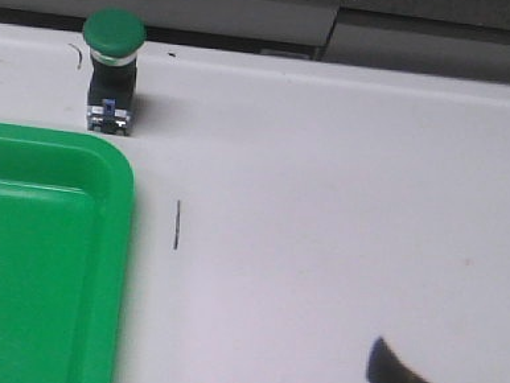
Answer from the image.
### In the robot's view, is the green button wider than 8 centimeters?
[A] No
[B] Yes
[A] No

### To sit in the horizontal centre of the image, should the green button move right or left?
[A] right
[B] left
[A] right

